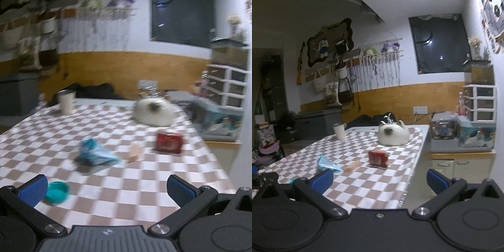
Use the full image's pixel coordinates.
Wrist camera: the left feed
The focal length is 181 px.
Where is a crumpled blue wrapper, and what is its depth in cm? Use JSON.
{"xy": [94, 155], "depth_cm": 40.4}
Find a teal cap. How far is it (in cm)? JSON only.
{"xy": [57, 192], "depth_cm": 33.5}
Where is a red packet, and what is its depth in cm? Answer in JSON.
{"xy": [169, 143], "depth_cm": 48.6}
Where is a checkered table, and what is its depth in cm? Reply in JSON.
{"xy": [132, 187], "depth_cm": 36.1}
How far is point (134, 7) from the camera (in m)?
1.36
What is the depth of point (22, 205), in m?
0.07
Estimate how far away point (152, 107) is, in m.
0.68
